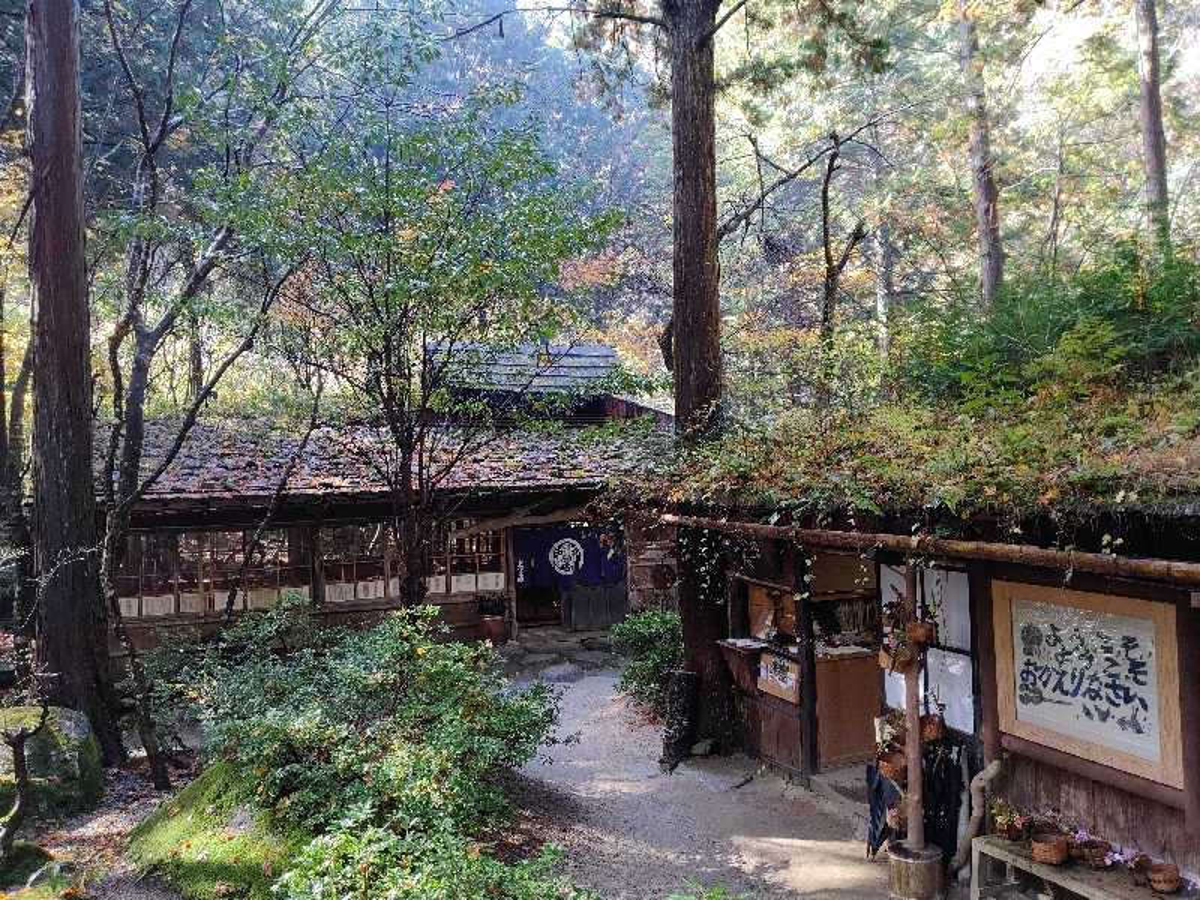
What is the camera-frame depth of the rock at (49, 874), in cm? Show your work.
Edge pixels: (30, 874), (72, 878)
Actual span across the view ≈ 29.2 cm
Apparent span = √((72 − 30)² + (878 − 874)²) = 42 px
Focal length ≈ 810 px
Distance = focal length × actual span ÷ apparent span = 810 × 29.2 ÷ 42 = 563.1 cm
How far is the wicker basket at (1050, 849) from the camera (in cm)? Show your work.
Edge pixels: (1030, 848), (1069, 848)
Actual span across the view ≈ 24.6 cm
Apparent span = 1069 − 1030 = 39 px
Distance = focal length × actual span ÷ apparent span = 810 × 24.6 ÷ 39 = 510.9 cm
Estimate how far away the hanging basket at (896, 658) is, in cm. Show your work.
Edge pixels: (878, 659), (919, 659)
Actual span across the view ≈ 29.4 cm
Apparent span = 919 − 878 = 41 px
Distance = focal length × actual span ÷ apparent span = 810 × 29.4 ÷ 41 = 580.8 cm
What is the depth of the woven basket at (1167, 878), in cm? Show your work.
Edge pixels: (1147, 878), (1182, 878)
Actual span across the view ≈ 20.3 cm
Apparent span = 1182 − 1147 = 35 px
Distance = focal length × actual span ÷ apparent span = 810 × 20.3 ÷ 35 = 469.8 cm
